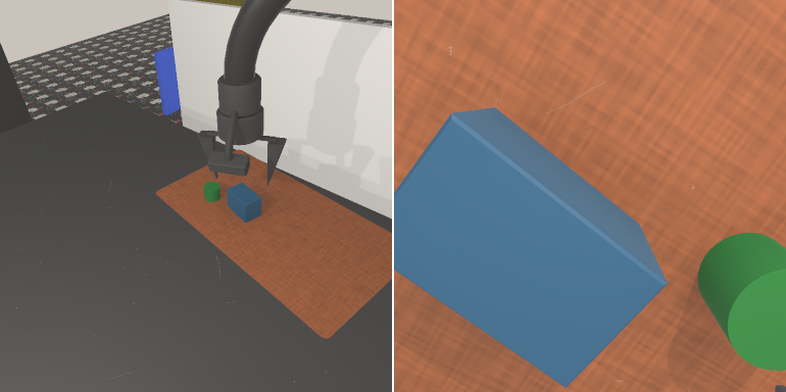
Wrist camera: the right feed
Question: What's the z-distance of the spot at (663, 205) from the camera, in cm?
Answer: 13.5 cm

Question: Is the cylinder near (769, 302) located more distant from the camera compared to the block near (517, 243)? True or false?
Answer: True

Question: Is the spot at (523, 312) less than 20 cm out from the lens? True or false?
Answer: True

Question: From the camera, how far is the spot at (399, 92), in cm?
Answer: 12.3 cm

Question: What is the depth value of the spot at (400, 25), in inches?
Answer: 4.6 in

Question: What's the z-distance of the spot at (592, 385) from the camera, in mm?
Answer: 154 mm

